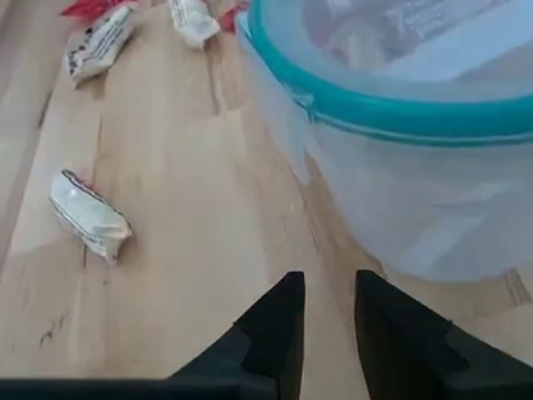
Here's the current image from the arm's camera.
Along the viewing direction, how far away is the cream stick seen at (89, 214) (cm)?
19cm from the camera.
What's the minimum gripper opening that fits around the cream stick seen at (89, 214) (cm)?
About 2cm, judging by the image.
